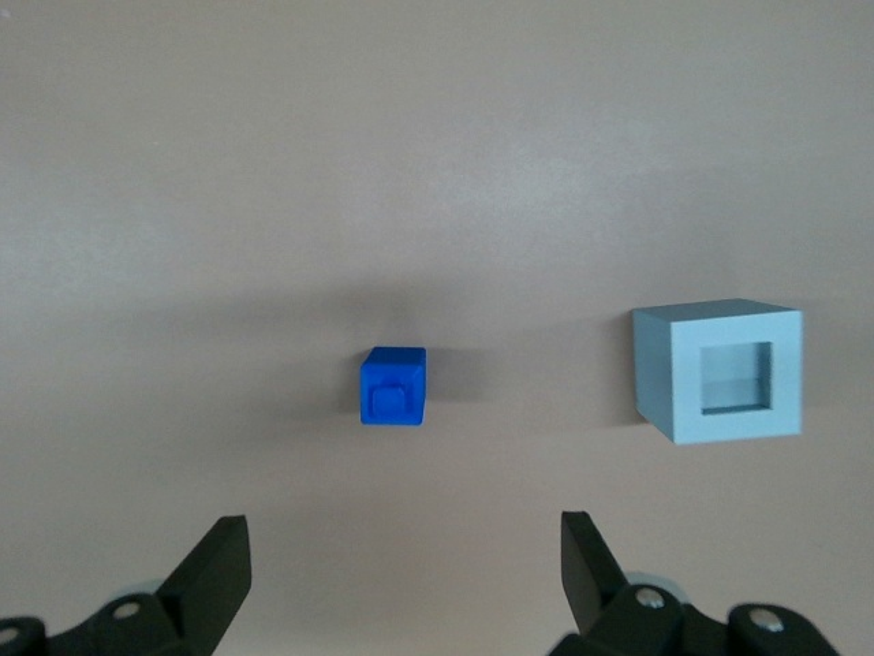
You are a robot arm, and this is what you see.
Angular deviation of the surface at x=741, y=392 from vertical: 86°
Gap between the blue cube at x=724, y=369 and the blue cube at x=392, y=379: 16.9 centimeters
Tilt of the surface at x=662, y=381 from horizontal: 89°
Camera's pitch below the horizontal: 80°
